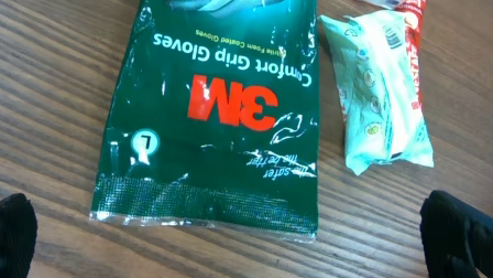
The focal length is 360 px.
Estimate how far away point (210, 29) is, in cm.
23.7
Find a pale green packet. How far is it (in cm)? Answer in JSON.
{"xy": [385, 125], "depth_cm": 24.4}
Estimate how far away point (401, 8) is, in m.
0.32
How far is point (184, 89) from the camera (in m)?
0.22
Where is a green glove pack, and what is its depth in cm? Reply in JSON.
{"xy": [209, 148], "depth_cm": 21.7}
